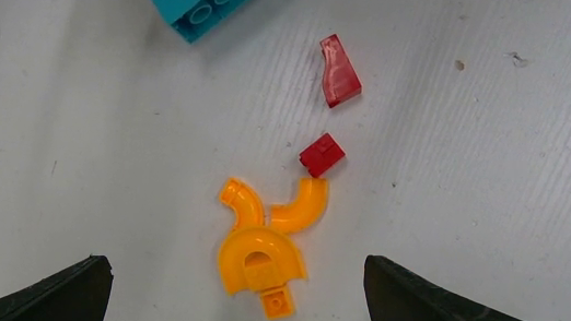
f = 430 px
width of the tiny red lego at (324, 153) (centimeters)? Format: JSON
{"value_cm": 2.0}
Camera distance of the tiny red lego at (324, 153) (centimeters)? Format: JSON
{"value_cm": 22.9}
